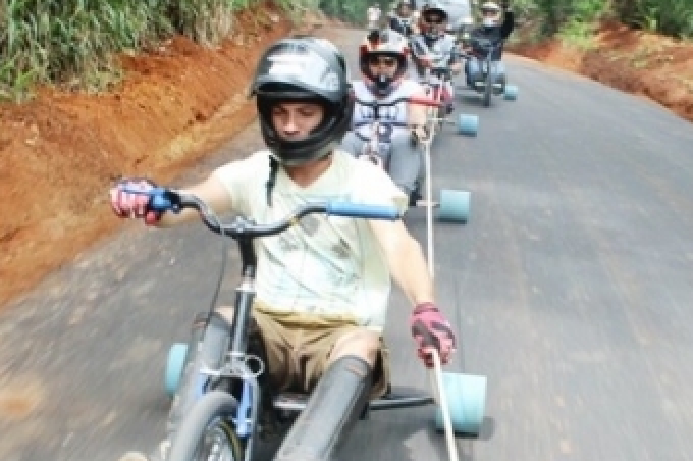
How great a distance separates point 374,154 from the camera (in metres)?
6.67

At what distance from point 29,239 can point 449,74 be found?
706 cm

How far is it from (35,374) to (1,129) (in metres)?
3.18

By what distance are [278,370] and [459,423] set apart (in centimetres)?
85

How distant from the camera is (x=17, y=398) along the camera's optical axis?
3.90 m

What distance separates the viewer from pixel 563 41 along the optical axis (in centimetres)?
2554

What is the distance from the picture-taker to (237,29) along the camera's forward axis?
15.6 m

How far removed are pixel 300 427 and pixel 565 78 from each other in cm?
1808

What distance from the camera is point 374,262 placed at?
3.42 metres

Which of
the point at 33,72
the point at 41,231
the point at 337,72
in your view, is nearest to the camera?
the point at 337,72

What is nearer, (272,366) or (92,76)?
(272,366)

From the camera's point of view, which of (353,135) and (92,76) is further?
(92,76)

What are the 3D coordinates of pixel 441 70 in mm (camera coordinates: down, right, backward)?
(-1958, 1167, -11414)

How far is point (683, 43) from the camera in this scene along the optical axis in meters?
19.9

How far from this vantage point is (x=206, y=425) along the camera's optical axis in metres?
2.39

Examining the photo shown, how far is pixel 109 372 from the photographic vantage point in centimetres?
419

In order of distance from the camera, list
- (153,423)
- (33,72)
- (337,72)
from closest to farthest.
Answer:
(337,72), (153,423), (33,72)

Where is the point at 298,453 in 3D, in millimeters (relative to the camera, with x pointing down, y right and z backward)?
(637, -137, -2615)

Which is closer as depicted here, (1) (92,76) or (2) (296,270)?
(2) (296,270)

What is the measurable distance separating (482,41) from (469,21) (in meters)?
0.36

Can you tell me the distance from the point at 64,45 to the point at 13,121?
1584 mm

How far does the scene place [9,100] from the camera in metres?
7.39

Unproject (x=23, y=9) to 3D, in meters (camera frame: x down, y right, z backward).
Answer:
(-1.83, -2.68, -7.94)
